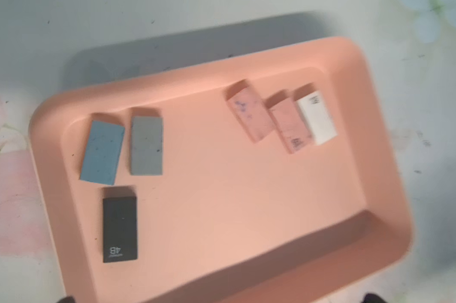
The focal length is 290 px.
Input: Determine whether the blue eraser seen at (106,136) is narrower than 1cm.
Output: no
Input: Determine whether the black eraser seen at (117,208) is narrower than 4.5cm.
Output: yes
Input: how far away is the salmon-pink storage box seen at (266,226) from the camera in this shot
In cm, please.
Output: 25.7cm
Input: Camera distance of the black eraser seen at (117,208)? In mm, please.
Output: 222mm
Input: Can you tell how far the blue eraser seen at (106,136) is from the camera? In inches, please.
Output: 8.9in
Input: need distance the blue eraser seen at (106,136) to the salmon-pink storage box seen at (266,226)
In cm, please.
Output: 15.4cm
